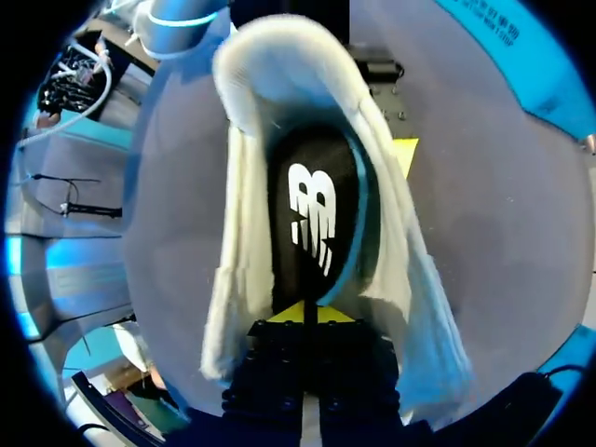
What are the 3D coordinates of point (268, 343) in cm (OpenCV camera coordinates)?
(-1.9, 5.0, 7.4)

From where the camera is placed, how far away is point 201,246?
7.04 inches

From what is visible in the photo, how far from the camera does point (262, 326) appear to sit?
84 mm

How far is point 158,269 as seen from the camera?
19.7 centimetres

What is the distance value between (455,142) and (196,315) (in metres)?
0.32

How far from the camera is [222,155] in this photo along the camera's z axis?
175 mm

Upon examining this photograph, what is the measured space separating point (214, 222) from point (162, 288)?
13.5 cm

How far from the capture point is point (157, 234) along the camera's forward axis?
0.20m

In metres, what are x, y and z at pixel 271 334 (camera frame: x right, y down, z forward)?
(-0.018, 0.049, 0.079)

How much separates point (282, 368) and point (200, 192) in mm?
184

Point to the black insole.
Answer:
[313,209]

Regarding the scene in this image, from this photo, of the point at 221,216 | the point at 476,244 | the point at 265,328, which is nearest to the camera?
the point at 265,328

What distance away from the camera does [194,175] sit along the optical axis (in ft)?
0.60

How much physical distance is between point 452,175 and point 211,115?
0.26 m

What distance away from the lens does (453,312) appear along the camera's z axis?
12.8 centimetres

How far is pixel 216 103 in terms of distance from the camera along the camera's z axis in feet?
0.59

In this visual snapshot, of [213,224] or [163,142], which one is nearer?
[213,224]

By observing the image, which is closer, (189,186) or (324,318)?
(324,318)
